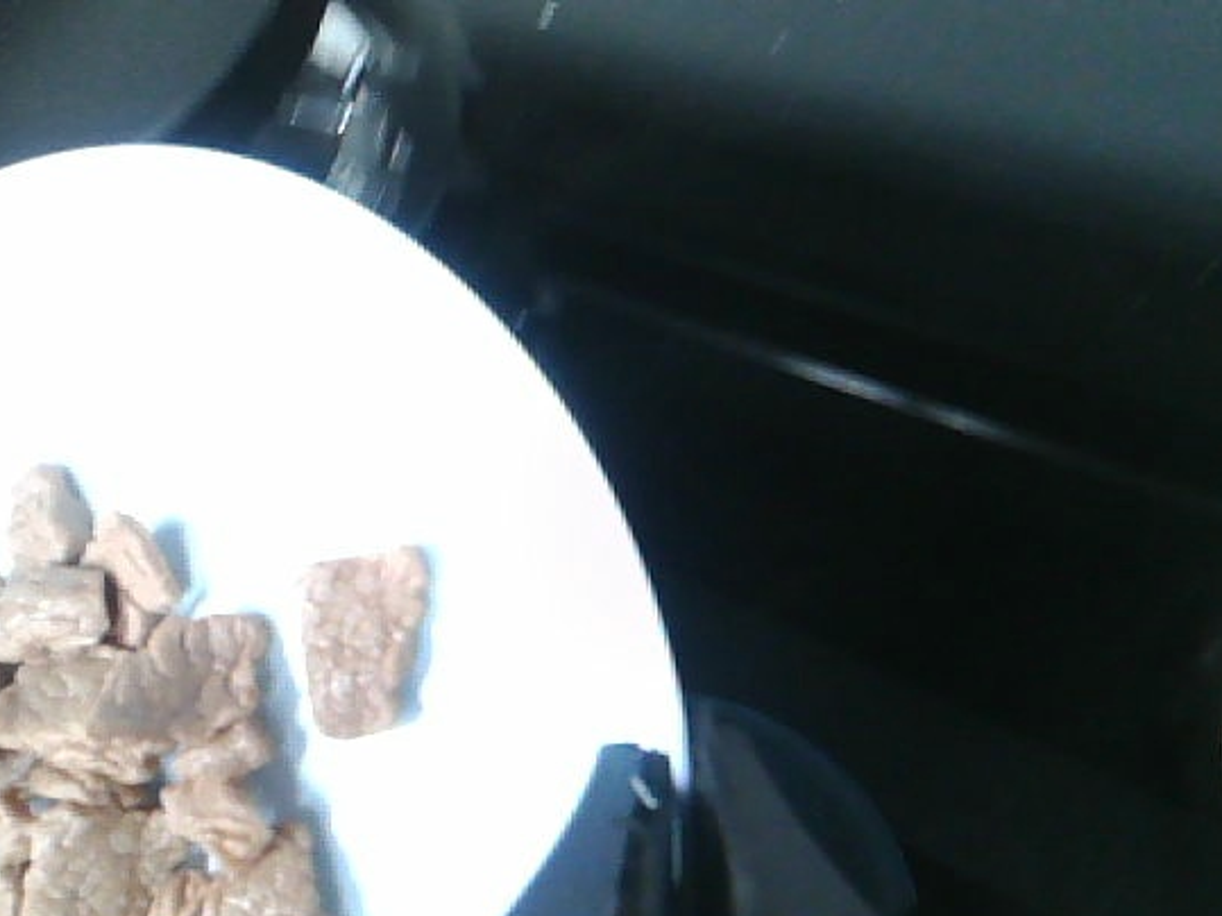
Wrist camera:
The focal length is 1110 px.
Prompt: How long is the meat at pixel <363, 606> in reality, in centimetres? Roughly is fine.
Response: 2

